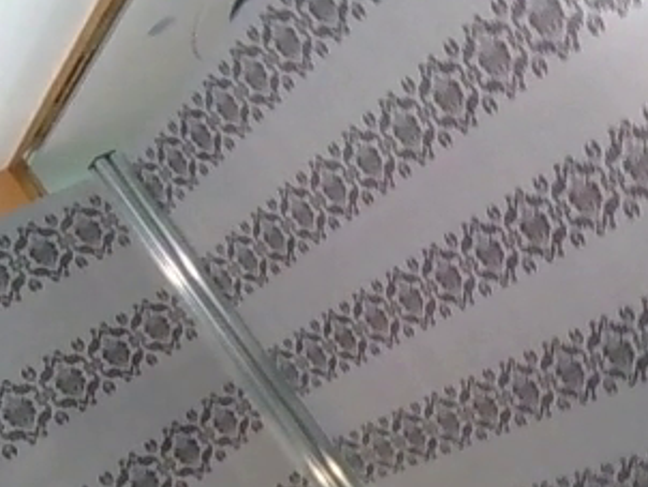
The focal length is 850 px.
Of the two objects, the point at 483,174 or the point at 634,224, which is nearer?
the point at 634,224

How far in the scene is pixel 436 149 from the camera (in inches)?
29.72

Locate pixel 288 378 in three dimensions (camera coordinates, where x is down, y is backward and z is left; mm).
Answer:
(165, -1039, 40)

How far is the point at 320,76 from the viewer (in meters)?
0.81

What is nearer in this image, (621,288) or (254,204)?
(621,288)

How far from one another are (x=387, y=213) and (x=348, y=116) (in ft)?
0.32

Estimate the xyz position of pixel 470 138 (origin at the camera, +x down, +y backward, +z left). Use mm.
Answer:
(-91, -727, -128)

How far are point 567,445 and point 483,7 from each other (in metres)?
0.42

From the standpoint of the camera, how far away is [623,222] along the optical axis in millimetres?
659

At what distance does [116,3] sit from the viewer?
3171mm

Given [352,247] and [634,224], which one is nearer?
[634,224]

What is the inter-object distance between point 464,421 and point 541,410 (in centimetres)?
10.2

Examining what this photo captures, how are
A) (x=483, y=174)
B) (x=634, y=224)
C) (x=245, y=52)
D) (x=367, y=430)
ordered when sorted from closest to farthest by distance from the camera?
1. (x=634, y=224)
2. (x=483, y=174)
3. (x=245, y=52)
4. (x=367, y=430)

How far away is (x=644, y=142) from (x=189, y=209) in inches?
22.08

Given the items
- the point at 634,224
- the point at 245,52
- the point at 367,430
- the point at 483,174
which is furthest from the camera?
the point at 367,430

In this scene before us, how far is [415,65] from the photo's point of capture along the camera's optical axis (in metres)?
0.73

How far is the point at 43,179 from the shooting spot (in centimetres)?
416.5

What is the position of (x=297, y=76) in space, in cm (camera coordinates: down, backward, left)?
(-15.9, -83.0, 2.3)

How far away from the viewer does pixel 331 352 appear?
96.9 cm

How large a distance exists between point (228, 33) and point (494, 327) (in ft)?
1.28

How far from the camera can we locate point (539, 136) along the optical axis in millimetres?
680

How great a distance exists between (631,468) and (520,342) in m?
0.16

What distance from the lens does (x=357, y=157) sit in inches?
32.35
